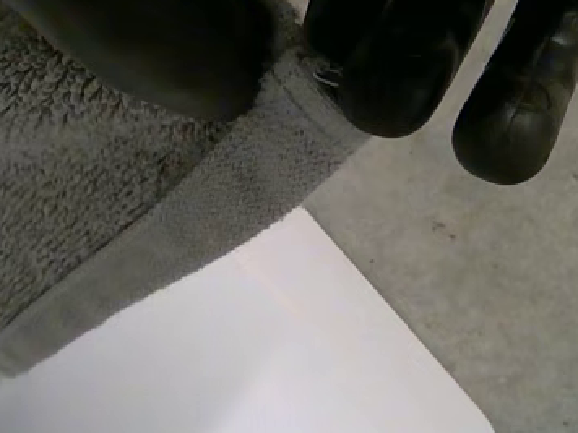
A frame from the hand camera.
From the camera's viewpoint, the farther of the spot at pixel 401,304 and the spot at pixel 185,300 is the spot at pixel 401,304.
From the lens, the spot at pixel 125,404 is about 40.3 centimetres away.
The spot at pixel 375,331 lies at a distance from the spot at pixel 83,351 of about 35.1 centimetres.
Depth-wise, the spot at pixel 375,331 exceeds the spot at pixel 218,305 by 15.2 centimetres.
